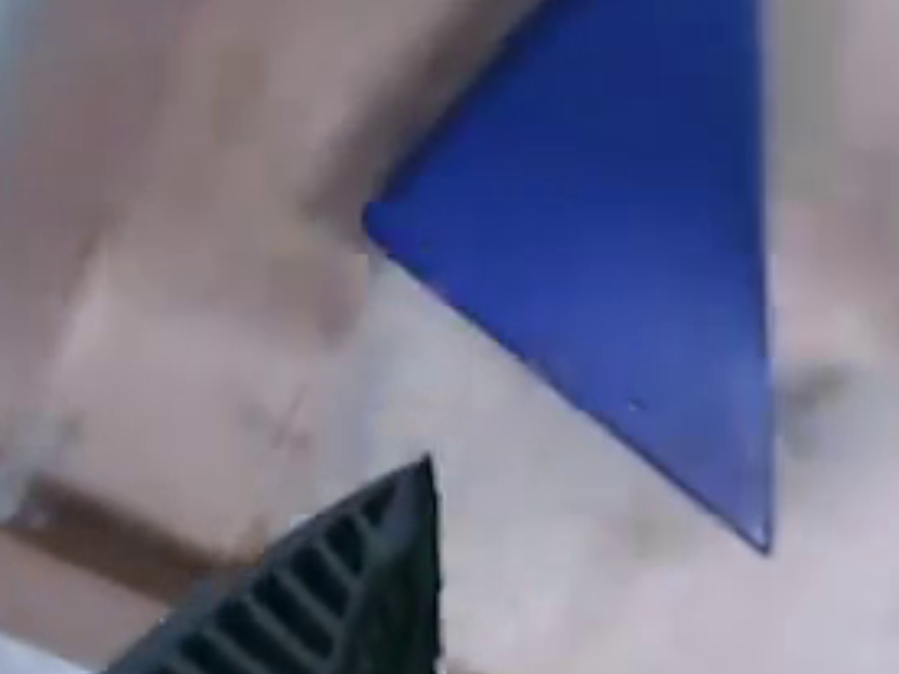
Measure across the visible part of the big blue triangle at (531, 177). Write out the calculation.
Physical span ≈ 3.5 cm
Edges: (384, 181), (762, 172)
Span in the image = √((762 − 384)² + (181 − 172)²) = 378 px
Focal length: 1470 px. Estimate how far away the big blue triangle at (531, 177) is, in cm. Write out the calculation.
Distance from the camera = focal length × physical span / span in the image = 1470 × 3.5 / 378 = 13.6 cm
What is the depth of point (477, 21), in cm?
13.2
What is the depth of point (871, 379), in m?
0.144
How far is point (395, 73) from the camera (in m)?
0.134
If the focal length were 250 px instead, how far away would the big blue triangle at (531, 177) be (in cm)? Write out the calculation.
Distance from the camera = focal length × physical span / span in the image = 250 × 3.5 / 378 = 2.3 cm
